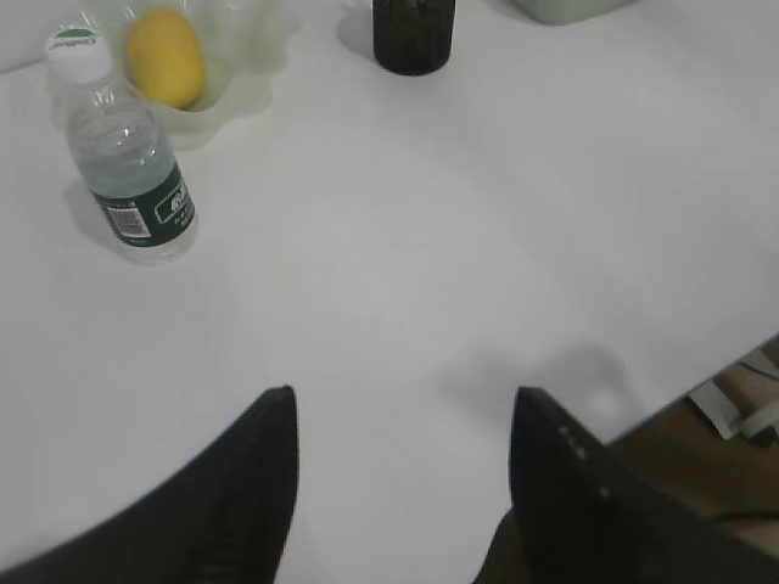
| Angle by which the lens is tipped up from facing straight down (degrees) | 33 |
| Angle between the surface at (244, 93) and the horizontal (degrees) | 62 |
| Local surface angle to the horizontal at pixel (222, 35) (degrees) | 44 |
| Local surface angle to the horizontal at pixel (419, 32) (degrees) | 89 |
